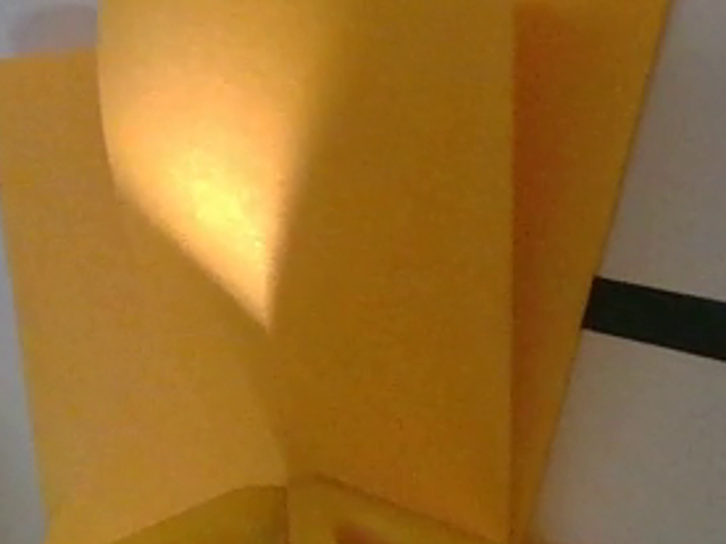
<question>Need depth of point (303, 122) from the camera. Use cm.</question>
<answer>7.9 centimetres.</answer>
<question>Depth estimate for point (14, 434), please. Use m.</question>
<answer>0.127 metres.</answer>
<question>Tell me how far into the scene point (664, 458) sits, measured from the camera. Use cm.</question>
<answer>7.5 centimetres.</answer>
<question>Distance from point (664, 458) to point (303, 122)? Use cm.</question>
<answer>3.5 centimetres.</answer>
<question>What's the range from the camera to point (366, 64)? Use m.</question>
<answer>0.074 metres.</answer>
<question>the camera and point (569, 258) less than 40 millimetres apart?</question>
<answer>No.</answer>
